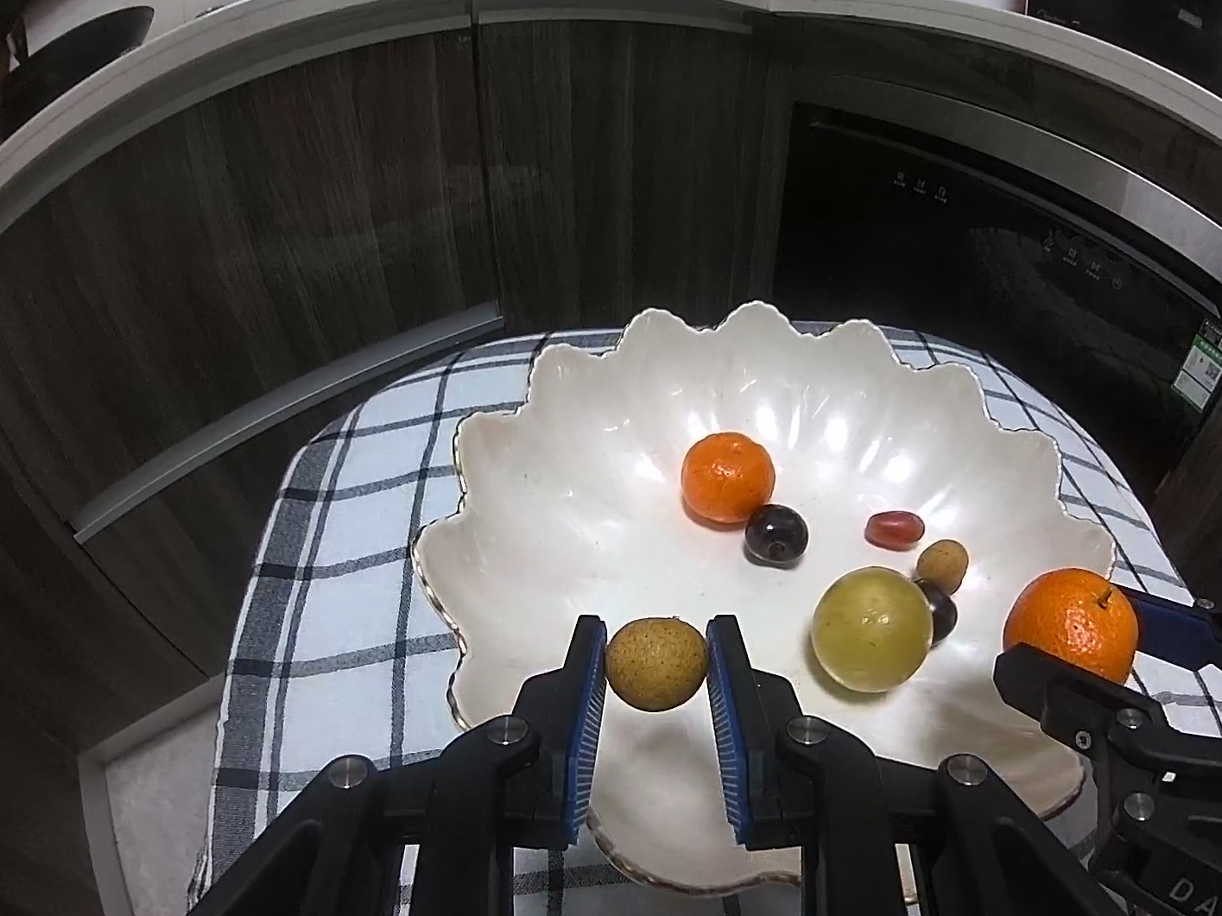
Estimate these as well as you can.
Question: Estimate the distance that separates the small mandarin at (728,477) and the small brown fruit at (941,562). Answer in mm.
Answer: About 105mm apart.

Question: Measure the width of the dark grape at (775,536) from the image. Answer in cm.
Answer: My estimate is 2.9cm.

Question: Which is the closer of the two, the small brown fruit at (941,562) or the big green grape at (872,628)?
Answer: It looks like the big green grape is nearer.

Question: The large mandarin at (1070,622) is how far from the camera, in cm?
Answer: About 10.7cm from the camera.

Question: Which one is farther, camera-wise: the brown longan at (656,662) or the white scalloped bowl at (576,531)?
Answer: The white scalloped bowl is farther.

